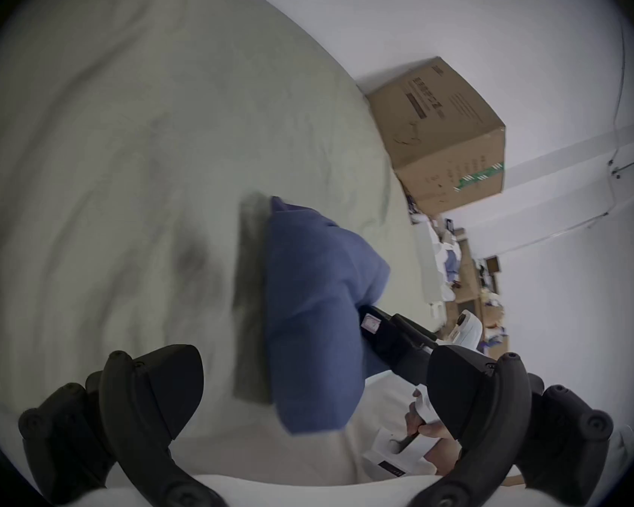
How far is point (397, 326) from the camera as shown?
0.743 ft

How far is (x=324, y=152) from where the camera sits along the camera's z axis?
33.6 centimetres

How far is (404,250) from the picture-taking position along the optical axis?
1.813ft

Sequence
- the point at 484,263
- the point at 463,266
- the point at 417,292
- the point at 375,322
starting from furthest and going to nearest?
the point at 484,263 → the point at 463,266 → the point at 417,292 → the point at 375,322

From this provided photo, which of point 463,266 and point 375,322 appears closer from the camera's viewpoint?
point 375,322

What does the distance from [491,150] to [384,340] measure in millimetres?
868

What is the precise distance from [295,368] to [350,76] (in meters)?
1.210

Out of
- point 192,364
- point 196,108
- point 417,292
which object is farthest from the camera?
point 417,292

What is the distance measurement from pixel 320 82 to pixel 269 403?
0.653 metres

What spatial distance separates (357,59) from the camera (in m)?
0.764

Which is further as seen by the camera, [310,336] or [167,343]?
[310,336]

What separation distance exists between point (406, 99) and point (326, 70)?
1.557 feet

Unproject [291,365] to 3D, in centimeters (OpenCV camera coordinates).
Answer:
(-1.9, 8.1, 14.2)

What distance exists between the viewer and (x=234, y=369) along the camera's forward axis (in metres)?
0.139

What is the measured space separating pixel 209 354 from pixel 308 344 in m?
0.071

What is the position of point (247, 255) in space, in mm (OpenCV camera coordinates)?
(-59, 2, 176)

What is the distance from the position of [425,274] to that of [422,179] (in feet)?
1.395

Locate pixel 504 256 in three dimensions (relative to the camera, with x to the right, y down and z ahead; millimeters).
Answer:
(2444, 59, 2098)

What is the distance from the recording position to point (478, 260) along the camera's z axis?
7.504ft

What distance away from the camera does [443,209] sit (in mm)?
1038

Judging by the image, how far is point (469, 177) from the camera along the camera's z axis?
0.762m

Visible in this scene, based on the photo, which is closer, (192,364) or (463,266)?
(192,364)

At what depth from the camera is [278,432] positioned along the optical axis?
0.149 m
